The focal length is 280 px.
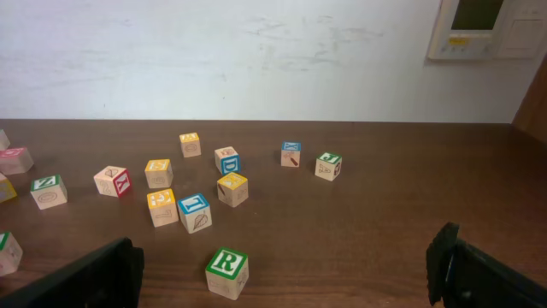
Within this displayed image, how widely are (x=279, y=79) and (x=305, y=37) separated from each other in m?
0.10

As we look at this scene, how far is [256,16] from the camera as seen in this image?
1.712 feet

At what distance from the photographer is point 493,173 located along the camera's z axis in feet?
1.48

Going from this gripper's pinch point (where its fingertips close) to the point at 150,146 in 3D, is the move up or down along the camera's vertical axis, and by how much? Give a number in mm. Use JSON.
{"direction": "up", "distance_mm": 47}

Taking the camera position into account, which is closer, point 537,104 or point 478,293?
point 478,293

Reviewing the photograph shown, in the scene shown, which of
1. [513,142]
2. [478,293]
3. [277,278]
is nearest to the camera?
[478,293]

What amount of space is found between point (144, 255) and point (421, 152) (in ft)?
1.57

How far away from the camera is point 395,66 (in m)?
0.57

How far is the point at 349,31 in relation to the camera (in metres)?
0.54

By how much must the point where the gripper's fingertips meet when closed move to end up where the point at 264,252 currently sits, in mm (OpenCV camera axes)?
(-7, 75, 211)

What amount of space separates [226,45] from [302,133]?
9.07 inches

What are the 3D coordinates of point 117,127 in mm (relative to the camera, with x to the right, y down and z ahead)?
(-327, -56, 588)

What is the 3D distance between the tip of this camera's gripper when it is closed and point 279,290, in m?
0.20

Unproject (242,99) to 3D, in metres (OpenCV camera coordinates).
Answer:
(-0.063, -0.116, 0.604)

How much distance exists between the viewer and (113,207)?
367 mm

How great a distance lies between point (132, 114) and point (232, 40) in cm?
28.0

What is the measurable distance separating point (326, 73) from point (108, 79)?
0.46 meters

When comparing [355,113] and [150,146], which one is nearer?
[150,146]

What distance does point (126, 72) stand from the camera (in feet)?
1.87

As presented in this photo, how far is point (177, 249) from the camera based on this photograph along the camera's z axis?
0.31m

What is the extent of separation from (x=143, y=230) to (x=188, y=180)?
0.11m

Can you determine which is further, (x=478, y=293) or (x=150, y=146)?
(x=150, y=146)

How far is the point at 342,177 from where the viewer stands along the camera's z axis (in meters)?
0.43

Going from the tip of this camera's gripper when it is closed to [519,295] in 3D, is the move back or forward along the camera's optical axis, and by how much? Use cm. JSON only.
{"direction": "back", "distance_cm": 3.5}

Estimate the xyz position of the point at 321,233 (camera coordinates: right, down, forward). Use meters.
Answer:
(0.061, 0.096, 0.332)

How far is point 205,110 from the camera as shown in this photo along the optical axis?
2.020 ft

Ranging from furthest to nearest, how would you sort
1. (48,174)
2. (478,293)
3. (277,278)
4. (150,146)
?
(150,146) → (48,174) → (277,278) → (478,293)
